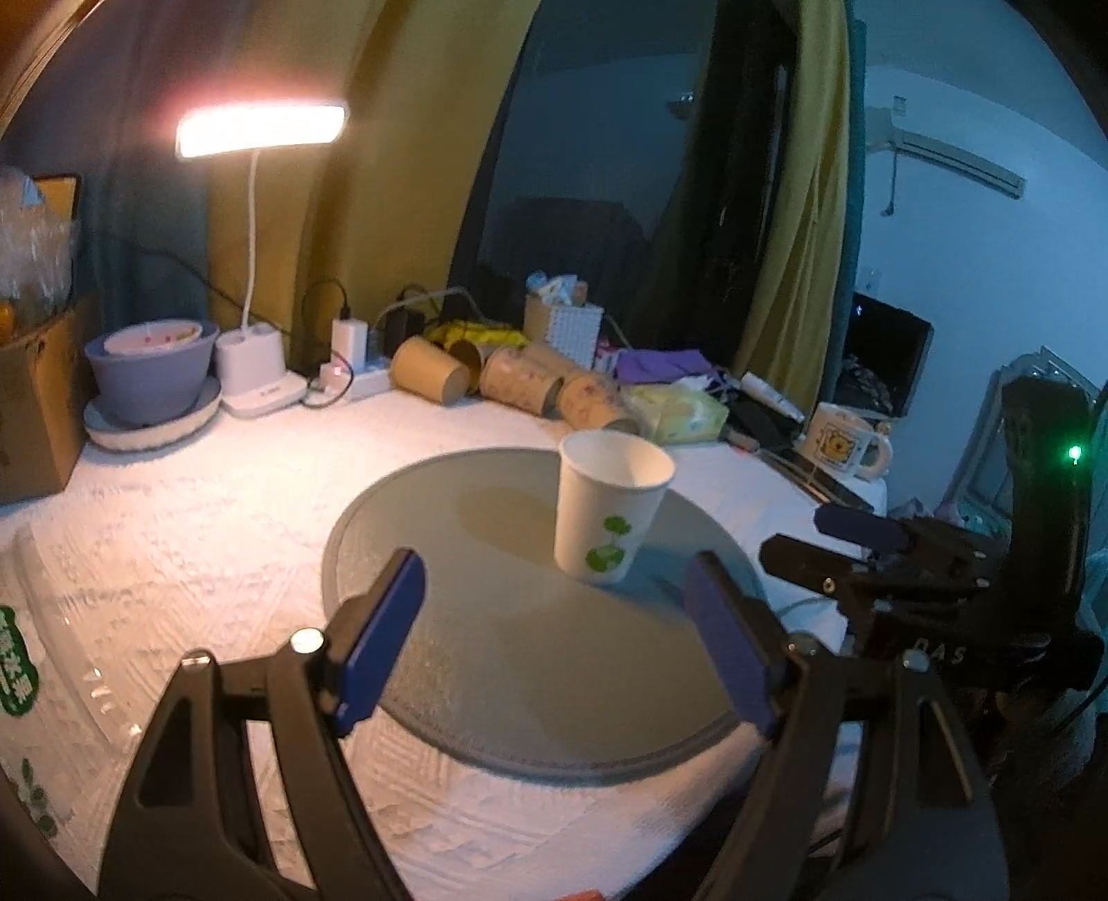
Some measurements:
Sweeping a sheet leftward across the whole view, which ends up covered first: the cup at column 602, row 508 or the desk lamp at column 255, row 380?
The cup
Someone says the desk lamp at column 255, row 380 is farther from the camera than the cup at column 602, row 508. Are they right?
Yes
If the cup at column 602, row 508 got shoved away from the desk lamp at column 255, row 380, would it move to the right from the camera's view?
Yes
